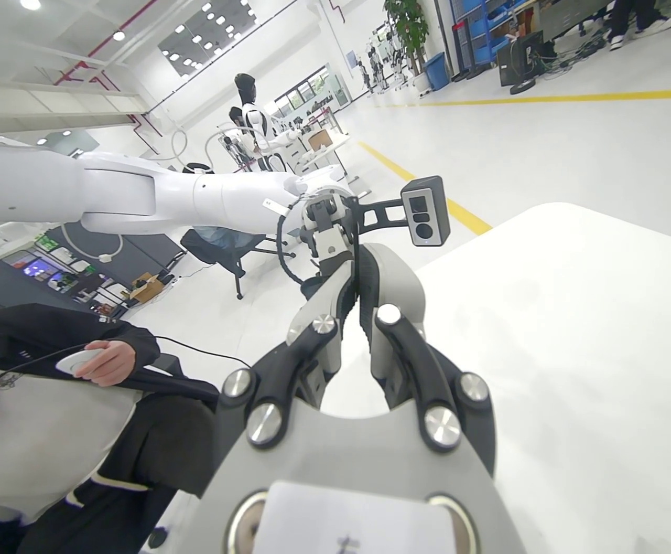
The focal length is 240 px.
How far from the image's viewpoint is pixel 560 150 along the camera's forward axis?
5.364 feet

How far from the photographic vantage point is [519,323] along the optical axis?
13.42 inches

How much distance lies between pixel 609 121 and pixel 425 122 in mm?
2368

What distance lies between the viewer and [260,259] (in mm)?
2841

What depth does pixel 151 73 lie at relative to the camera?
491.8 centimetres

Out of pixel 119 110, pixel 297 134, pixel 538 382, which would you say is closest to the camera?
pixel 538 382

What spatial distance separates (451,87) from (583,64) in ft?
7.04

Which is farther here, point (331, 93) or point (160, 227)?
point (331, 93)

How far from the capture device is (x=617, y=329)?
285 mm

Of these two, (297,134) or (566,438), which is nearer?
(566,438)

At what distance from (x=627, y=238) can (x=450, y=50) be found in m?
5.25

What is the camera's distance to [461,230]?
150.3 cm

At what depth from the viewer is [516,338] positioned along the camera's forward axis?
0.33m

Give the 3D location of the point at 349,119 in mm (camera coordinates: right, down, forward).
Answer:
(-149, -3322, 5539)

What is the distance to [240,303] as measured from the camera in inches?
90.04

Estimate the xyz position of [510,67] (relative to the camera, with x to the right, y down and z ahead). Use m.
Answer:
(1.873, -2.303, 2.819)

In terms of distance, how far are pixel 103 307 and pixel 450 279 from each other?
5.40 metres

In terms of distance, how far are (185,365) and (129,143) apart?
6.06 meters

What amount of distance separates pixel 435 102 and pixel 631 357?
4804mm

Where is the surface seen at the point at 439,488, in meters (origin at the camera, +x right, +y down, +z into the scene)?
(0.018, 0.049, 0.049)

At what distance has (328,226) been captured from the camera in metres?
0.18

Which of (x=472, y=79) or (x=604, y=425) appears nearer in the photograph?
(x=604, y=425)

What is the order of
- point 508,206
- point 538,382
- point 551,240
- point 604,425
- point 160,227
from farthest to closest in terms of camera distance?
point 508,206
point 551,240
point 160,227
point 538,382
point 604,425
